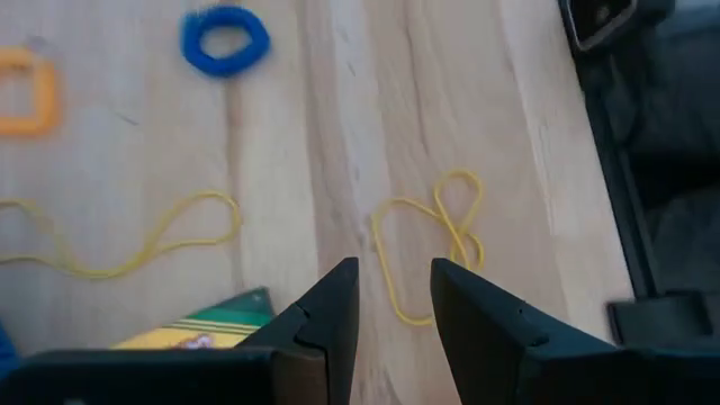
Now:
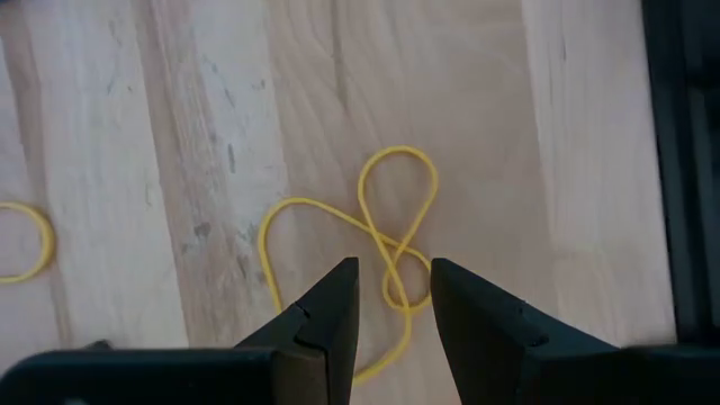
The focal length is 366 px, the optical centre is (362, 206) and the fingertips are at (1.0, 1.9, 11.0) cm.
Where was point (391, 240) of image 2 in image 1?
[456, 226]
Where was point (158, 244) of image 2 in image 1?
[306, 223]
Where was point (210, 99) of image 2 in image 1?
[346, 136]
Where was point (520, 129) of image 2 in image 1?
[526, 165]
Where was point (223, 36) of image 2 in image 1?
[354, 104]
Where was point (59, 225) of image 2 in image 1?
[243, 211]
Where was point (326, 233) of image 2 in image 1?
[416, 220]
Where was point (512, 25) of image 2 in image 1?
[516, 107]
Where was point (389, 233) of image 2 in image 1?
[454, 221]
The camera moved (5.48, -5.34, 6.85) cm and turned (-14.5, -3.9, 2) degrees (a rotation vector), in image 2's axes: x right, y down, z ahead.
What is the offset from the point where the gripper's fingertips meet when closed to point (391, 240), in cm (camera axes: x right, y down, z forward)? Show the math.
Same point in image 1: (456, 226)
Lens distortion: small
Without the rotation = (456, 226) rotated by (14.5, 3.9, -2) degrees = (484, 128)
Shift in y = 128 - 240 = -112 px
Pixels from centre = 128 - 206 = -78 px
Depth = (focal length * move down - pixels from centre * move ahead) / shift = (366 * (-5.34) - (-78) * 6.85) / (-112) = (-1954.44 - (-534.3)) / (-112) = -1420.14 / (-112) = 12.7 cm
Right of the camera = (x - centre x) * depth / focal length = (391 - 362) * 12.7 / 366 = 1.0 cm
Down from the camera = (y - centre y) * depth / focal length = (240 - 206) * 12.7 / 366 = 1.2 cm
From the fingertips = (right, down, depth) - fingertips = (1.0, 1.2, 12.7) - (1.0, 1.9, 11.0) = (0.0, -0.7, 1.7) cm
If I closed now, would that point be between the fingertips? no
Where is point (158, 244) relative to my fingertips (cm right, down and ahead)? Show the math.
Same point in image 1: (306, 223)
Lens distortion: small
Without the rotation = (306, 223) rotated by (14.5, 3.9, -2) degrees = (330, 131)
Shift in x = 330 - 158 = 172 px
Pixels from centre = 330 - 362 = -32 px
Depth = (focal length * move right - pixels from centre * move ahead) / shift = (366 * 5.48 - (-32) * 6.85) / 172 = (2005.68 - (-219.2)) / 172 = 2224.88 / 172 = 12.9 cm
Right of the camera = (x - centre x) * depth / focal length = (158 - 362) * 12.9 / 366 = -7.2 cm
Down from the camera = (y - centre y) * depth / focal length = (244 - 206) * 12.9 / 366 = 1.3 cm
From the fingertips = (right, down, depth) - fingertips = (-7.2, 1.3, 12.9) - (1.0, 1.9, 11.0) = (-8.2, -0.6, 1.9) cm
If I closed now, would that point be between the fingertips? no
